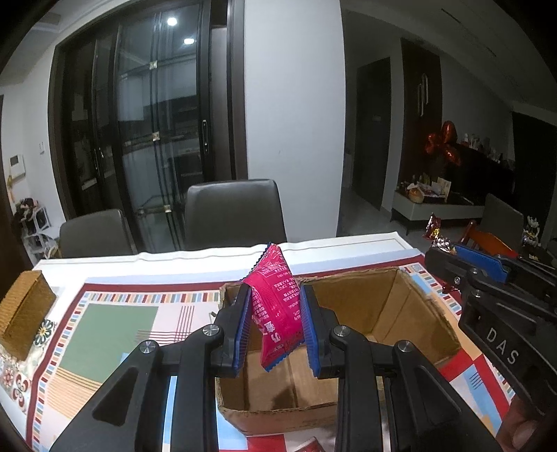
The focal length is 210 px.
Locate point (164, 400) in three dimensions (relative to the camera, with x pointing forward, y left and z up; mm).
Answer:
(54, 42, -61)

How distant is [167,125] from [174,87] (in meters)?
0.258

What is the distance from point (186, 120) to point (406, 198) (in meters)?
2.160

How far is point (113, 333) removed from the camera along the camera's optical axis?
302 millimetres

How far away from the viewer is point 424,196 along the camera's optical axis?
5.952 feet

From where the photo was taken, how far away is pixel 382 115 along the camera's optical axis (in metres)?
2.208

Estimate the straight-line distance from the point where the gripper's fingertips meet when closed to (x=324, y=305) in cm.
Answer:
15.5

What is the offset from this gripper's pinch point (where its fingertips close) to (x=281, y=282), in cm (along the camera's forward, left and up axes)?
(-1.0, -0.3, 0.8)

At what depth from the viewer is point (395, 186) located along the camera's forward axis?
7.218 ft

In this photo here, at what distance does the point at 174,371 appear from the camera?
0.211 feet

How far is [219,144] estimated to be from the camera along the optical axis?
118.5cm

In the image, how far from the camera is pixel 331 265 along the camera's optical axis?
0.501 meters

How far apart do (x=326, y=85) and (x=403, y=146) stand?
1.472 m

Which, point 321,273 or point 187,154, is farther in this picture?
point 187,154

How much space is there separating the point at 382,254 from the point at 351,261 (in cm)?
10.4

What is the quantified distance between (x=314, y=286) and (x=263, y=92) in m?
1.124

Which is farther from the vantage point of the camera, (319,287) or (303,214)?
(303,214)

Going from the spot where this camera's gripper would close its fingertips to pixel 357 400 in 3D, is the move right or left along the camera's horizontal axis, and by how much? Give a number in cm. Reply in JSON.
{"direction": "right", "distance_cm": 2.4}

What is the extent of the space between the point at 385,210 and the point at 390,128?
3.468 ft

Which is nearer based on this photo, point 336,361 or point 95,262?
point 336,361

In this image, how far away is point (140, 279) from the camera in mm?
453

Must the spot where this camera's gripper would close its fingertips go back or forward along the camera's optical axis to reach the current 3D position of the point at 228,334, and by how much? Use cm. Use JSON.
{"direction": "back", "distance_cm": 5.3}

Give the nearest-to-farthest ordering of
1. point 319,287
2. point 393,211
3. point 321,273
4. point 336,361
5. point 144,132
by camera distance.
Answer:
point 336,361
point 319,287
point 321,273
point 144,132
point 393,211

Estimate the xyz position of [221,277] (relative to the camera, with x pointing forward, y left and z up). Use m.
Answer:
(0.473, 0.124, -0.093)

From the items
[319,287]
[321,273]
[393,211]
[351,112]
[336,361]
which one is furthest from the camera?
[351,112]

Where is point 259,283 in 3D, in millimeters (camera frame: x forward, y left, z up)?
(118, 9, -26)

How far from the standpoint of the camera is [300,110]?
1048 mm
